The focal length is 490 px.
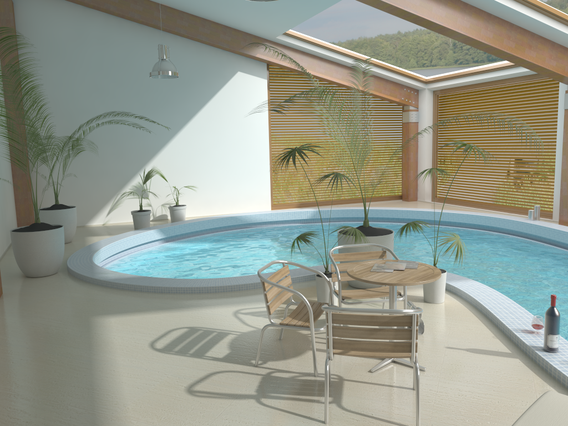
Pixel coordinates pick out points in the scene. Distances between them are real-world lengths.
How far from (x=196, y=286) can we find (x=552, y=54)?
7262 mm

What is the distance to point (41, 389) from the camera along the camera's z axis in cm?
352

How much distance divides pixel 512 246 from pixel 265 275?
5200mm

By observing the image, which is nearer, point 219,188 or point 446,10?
point 446,10

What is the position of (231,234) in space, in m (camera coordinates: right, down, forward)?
(-1.17, 0.47, 10.90)

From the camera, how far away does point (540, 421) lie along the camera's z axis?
7.17 feet

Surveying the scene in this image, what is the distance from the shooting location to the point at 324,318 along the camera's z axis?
4801 millimetres

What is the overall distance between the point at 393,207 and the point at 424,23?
587 centimetres

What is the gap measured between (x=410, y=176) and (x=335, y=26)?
322 inches

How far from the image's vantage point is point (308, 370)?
3697mm

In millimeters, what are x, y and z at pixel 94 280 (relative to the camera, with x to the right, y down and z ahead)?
(-2391, 851, 6208)

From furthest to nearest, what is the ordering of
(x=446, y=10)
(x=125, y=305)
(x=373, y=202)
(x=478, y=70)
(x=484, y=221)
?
(x=373, y=202) > (x=478, y=70) > (x=484, y=221) > (x=446, y=10) > (x=125, y=305)

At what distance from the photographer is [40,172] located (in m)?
10.4

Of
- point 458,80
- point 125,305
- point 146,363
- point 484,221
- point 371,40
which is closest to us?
point 146,363

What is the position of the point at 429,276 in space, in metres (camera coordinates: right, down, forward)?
(1.05, 0.46, 3.55)

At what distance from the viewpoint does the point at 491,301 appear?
4915 mm

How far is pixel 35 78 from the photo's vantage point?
10186mm

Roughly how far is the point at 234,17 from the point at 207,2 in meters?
0.76

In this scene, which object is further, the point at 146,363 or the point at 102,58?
the point at 102,58

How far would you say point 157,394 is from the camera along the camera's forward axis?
3.40m

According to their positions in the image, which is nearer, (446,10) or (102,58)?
(446,10)

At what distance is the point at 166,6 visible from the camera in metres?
10.7

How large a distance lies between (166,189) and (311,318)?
8566 millimetres
